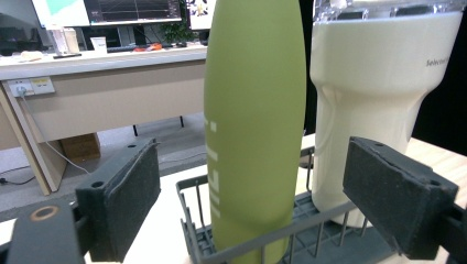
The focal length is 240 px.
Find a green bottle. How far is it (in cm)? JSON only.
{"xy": [253, 127], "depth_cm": 13.8}
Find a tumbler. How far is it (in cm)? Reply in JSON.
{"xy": [373, 99], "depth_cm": 17.6}
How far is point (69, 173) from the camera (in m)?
1.583
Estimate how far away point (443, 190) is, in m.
0.061
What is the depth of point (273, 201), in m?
0.163
